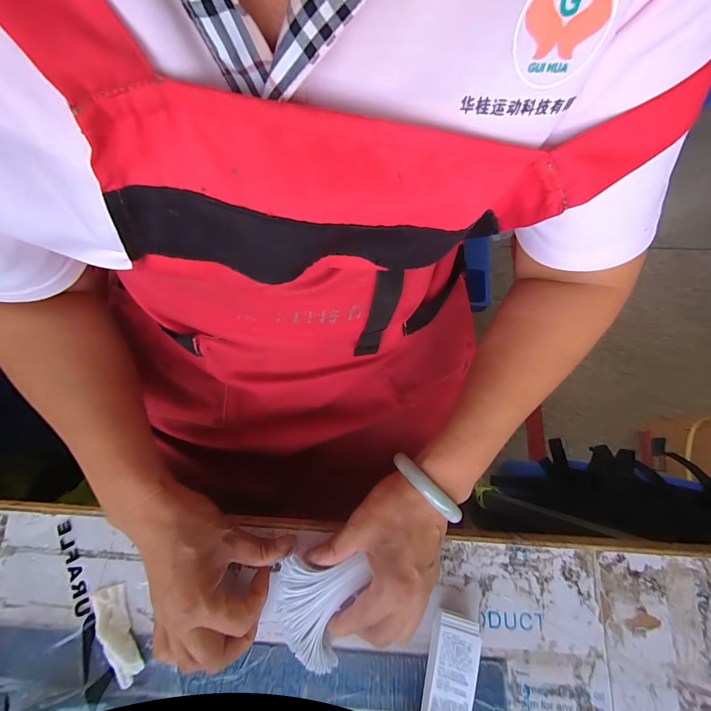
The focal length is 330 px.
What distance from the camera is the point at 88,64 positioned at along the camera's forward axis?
11.9 centimetres

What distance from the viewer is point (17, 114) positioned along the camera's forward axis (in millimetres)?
137

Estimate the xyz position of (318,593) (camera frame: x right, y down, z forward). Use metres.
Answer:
(-0.030, 0.191, 0.266)

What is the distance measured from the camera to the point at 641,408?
107.1 centimetres

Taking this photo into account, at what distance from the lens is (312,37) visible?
0.131 meters

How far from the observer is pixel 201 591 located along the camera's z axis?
0.236 m

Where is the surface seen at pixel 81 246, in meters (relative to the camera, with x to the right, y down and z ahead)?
(-0.158, -0.063, 0.190)

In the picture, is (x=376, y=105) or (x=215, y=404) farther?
(x=215, y=404)

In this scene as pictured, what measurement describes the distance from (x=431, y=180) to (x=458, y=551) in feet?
0.985

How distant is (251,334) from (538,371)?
0.238 metres

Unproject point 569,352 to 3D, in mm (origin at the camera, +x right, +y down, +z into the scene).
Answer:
(168, -3, 260)

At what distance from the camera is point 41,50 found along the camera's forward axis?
112 mm

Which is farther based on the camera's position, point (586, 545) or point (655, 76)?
point (586, 545)

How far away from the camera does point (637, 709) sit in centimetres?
26.3

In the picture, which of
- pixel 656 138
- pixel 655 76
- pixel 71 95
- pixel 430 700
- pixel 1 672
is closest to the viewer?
pixel 71 95

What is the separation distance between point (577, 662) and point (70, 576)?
0.445 m

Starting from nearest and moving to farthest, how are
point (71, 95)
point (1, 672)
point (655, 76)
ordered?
point (71, 95) < point (655, 76) < point (1, 672)

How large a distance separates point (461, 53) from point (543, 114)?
0.050 m

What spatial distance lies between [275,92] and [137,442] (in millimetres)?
272

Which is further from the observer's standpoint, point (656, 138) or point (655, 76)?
point (656, 138)

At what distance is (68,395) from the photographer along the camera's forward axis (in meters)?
0.268

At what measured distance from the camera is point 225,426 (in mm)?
378

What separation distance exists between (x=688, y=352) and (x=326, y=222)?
1.496m
